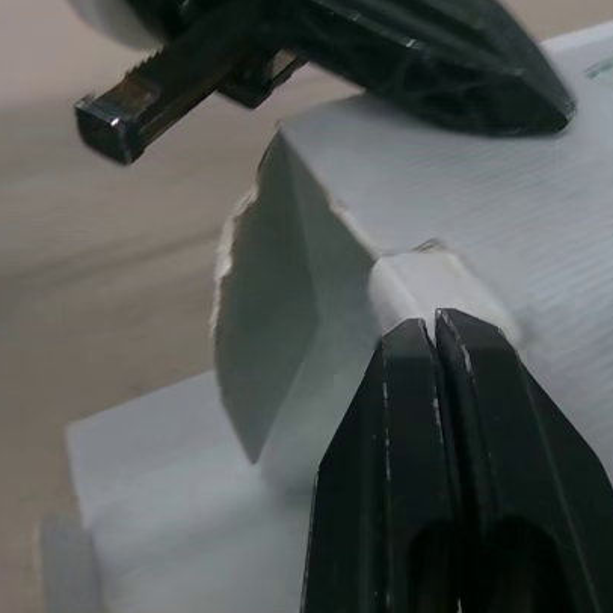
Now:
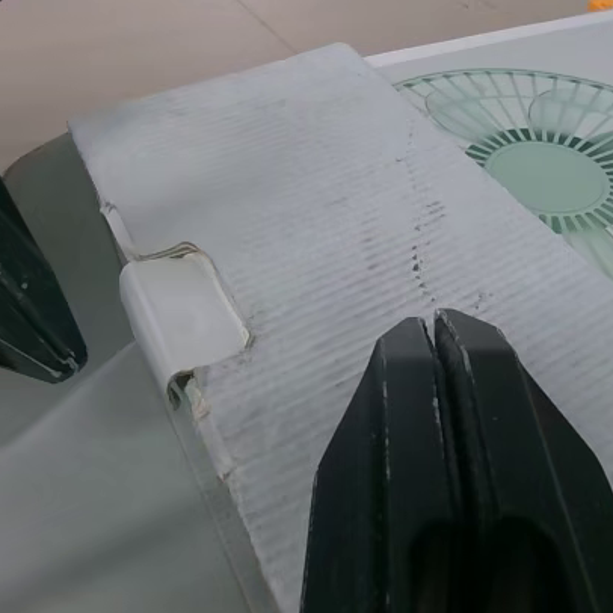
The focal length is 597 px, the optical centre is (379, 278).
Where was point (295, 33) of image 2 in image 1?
hidden
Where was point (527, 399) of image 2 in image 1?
on the gripper
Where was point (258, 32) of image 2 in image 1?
hidden
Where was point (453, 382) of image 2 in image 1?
on the gripper
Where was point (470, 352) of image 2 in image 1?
on the gripper
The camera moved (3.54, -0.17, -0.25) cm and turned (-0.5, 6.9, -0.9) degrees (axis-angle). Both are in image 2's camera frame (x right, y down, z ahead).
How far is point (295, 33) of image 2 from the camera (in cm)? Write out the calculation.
In image 1: hidden, so can't triangulate
Depth by eye ≈ 39.2 cm
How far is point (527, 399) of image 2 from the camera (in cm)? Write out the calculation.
In image 1: it moves with the camera, so can't triangulate
Depth by eye ≈ 7.1 cm
